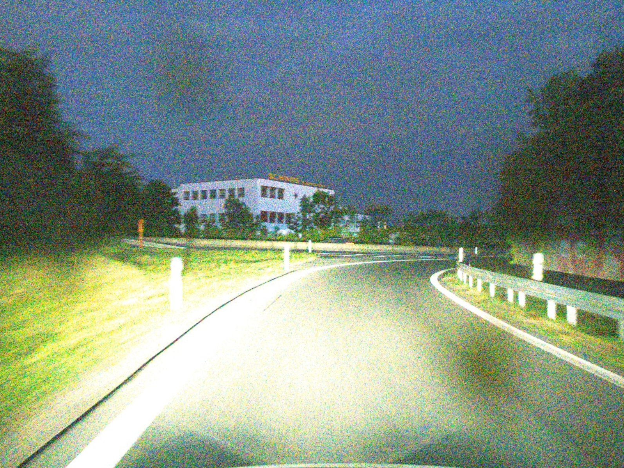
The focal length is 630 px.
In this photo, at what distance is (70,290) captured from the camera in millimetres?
14061

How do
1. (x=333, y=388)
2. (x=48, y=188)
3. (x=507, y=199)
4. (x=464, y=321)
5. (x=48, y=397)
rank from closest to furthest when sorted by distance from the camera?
1. (x=48, y=397)
2. (x=333, y=388)
3. (x=464, y=321)
4. (x=48, y=188)
5. (x=507, y=199)

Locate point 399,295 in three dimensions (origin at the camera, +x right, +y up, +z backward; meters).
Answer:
(2.42, -1.62, -17.52)

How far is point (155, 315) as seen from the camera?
11.4m

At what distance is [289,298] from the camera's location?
15247 millimetres

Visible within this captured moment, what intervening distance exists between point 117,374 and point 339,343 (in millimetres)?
3235

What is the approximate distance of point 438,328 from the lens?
11.0 metres

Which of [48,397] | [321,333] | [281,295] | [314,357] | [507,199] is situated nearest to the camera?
[48,397]

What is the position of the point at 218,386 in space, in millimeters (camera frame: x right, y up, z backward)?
(-927, -1447, -6298)

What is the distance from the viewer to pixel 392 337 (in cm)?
980

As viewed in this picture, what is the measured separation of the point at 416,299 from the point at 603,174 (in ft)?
17.6

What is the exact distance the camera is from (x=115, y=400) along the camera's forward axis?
5.60 m

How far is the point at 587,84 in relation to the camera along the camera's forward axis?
3932 cm

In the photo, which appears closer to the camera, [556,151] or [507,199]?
[556,151]

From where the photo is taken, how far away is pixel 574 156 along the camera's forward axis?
1491 cm

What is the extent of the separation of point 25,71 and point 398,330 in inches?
586

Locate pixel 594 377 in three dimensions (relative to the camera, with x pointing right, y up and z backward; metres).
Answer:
(3.29, -1.59, -7.30)

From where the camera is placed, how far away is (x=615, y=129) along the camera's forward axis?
1339cm

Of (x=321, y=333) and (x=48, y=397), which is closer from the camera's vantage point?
(x=48, y=397)

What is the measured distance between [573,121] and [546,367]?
30.0 feet

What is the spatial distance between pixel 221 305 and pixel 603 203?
8629 millimetres

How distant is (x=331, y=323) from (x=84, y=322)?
4.31m
